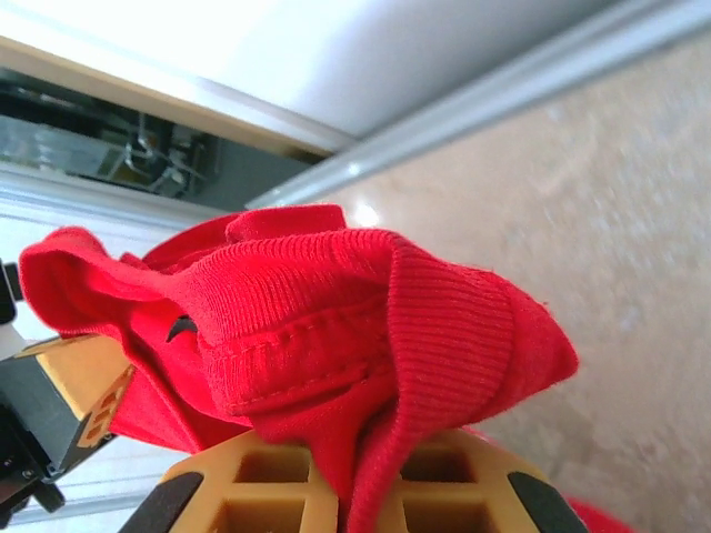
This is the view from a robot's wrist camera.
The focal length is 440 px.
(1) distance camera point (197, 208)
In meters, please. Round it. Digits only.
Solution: 0.77
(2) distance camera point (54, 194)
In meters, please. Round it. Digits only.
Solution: 0.65
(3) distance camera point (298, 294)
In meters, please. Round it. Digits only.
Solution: 0.07
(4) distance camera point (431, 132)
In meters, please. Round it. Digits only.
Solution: 0.41
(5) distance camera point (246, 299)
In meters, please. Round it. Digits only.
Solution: 0.07
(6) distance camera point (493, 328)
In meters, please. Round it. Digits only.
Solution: 0.06
